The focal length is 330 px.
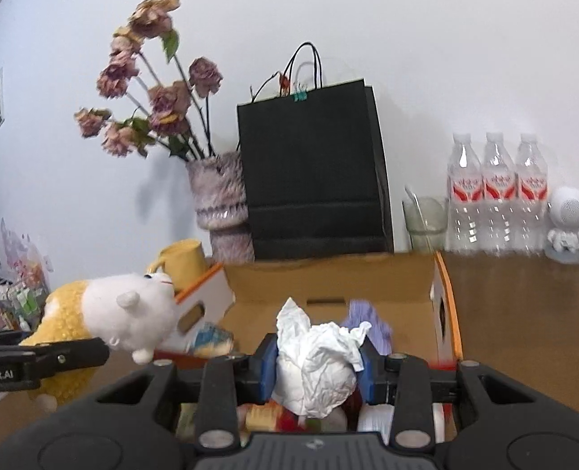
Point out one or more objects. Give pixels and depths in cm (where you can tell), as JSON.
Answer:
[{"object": "box", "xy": [444, 298]}, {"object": "white figurine", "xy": [567, 222], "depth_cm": 43.0}, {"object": "crumpled white tissue", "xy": [320, 365], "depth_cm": 11.5}, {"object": "glass", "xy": [426, 222]}]

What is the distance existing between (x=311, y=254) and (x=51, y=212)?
125.5 centimetres

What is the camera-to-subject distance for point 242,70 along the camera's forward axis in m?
0.667

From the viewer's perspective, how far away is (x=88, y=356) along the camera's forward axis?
16.2 centimetres

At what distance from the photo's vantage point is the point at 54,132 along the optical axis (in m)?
1.036

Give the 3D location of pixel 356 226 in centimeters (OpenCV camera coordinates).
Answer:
(11.1, -1.5, 55.1)

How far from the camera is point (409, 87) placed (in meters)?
0.545

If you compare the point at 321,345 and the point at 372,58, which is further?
the point at 372,58

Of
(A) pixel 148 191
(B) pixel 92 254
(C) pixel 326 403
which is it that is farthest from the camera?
(B) pixel 92 254

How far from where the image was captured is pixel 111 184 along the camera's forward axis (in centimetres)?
96.0

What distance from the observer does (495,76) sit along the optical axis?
469 millimetres

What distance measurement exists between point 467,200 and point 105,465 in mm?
588

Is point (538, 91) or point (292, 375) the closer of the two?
point (292, 375)

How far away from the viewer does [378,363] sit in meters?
0.099

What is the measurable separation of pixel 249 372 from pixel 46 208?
1.571 meters

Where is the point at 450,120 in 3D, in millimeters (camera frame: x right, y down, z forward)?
(287, -214, 534)

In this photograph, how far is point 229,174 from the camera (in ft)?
2.117

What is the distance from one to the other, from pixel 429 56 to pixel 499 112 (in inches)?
6.42
